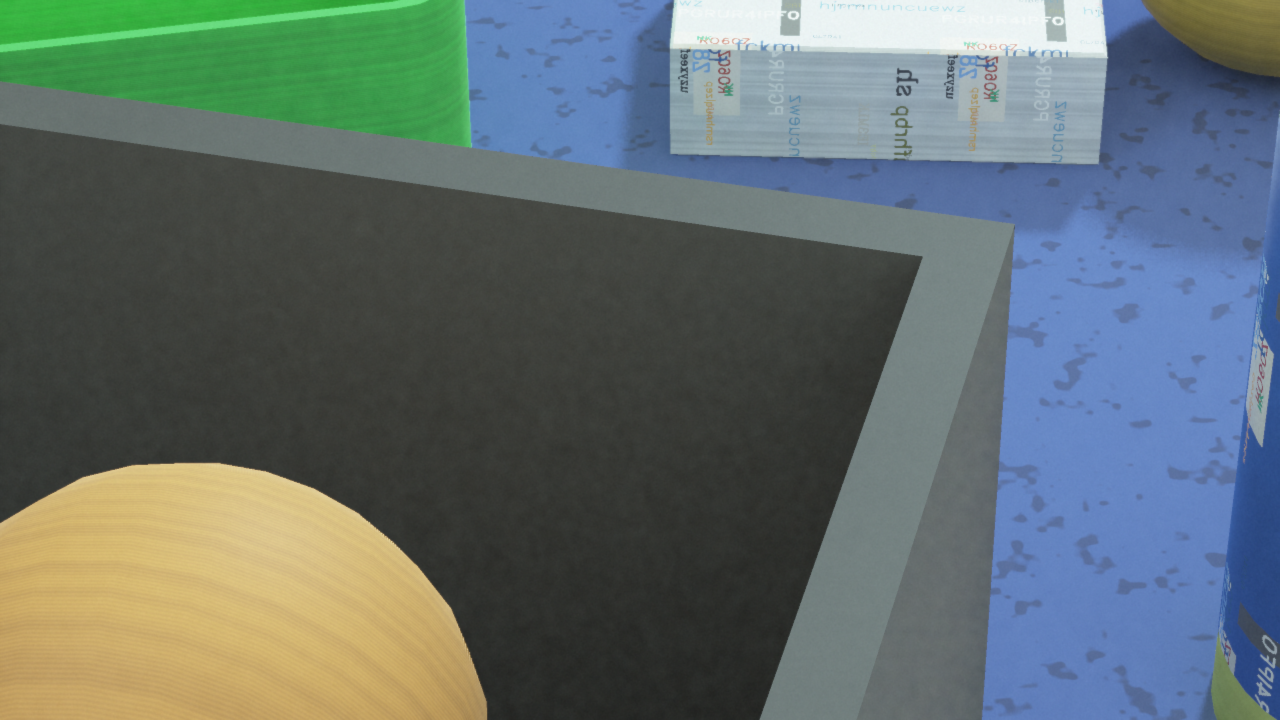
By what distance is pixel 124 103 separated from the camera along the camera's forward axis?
0.55m

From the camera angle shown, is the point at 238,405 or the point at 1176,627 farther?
the point at 1176,627

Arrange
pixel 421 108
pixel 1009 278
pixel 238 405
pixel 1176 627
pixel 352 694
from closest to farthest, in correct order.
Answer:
pixel 352 694, pixel 1009 278, pixel 238 405, pixel 1176 627, pixel 421 108

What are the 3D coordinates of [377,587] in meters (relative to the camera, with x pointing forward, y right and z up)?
(0.459, -0.035, -0.030)

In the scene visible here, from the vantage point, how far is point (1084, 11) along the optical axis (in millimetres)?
745

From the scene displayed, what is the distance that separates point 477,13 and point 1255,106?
180 millimetres

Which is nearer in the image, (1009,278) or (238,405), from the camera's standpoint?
(1009,278)

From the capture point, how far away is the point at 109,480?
467 mm

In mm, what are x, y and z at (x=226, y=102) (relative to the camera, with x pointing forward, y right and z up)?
(686, -82, 51)

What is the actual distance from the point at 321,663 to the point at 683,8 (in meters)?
0.33

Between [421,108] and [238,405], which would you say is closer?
[238,405]

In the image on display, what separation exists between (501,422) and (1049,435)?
6.18 inches

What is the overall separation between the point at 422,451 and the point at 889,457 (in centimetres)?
11.2

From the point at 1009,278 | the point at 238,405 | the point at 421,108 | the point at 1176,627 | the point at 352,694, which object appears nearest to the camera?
the point at 352,694

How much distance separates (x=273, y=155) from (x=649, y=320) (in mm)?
64

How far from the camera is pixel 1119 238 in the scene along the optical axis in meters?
0.73

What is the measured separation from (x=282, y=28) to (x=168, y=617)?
0.26m

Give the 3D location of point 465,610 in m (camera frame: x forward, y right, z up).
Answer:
(0.580, -0.029, -0.042)

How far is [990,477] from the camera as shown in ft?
1.77

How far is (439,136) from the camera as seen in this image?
704 mm

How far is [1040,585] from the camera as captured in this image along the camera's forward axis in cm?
63.7

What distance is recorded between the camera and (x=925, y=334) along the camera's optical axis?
1.631ft

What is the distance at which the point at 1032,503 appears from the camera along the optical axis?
2.152 feet
